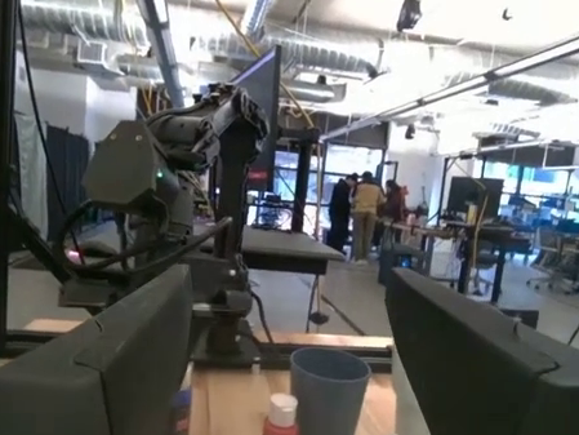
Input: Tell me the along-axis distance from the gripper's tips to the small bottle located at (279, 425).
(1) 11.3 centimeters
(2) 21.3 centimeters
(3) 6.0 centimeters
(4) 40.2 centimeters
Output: 2
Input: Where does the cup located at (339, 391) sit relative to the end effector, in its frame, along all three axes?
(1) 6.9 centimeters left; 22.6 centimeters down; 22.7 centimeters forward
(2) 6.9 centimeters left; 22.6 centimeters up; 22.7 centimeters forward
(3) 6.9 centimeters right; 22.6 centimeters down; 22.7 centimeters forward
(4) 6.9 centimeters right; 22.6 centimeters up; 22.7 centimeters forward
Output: 3
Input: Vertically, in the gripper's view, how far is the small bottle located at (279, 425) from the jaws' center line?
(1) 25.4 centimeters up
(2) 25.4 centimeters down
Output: 2
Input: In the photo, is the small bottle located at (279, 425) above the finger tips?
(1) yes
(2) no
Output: 2
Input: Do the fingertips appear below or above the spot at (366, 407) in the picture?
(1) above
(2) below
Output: 1
